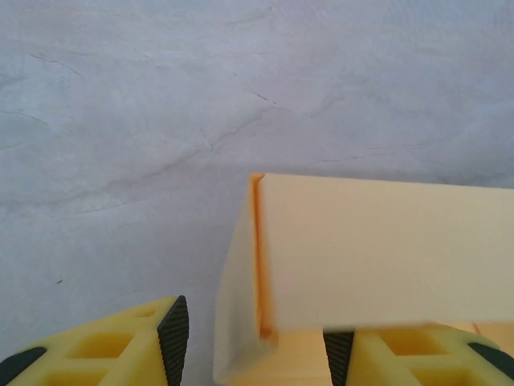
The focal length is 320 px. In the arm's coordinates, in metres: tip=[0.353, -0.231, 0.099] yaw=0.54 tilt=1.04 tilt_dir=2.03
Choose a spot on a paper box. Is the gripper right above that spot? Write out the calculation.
Paper box: pixel (385, 250)
Where the gripper would land: (255, 313)
Offset right in the image ≈ 0.030 m
Offset up in the image ≈ 0.010 m
Image right, in the arm's axes = (cos(yaw), sin(yaw)) = (cos(0.54), sin(0.54)) = (0.858, 0.514)
Image up, in the arm's axes = (-sin(yaw), cos(yaw)) = (-0.514, 0.858)
Move = offset right * image right + offset up * image up = 0.030 * (0.858, 0.514) + 0.010 * (-0.514, 0.858) = (0.021, 0.024) m
Goal = tip + move = (0.353, -0.231) + (0.021, 0.024) = (0.374, -0.207) m
Length of the move = sqrt(0.021^2 + 0.024^2) = 0.032 m
Lined up (within 0.02 m)? 0.032 >= 0.02, so no
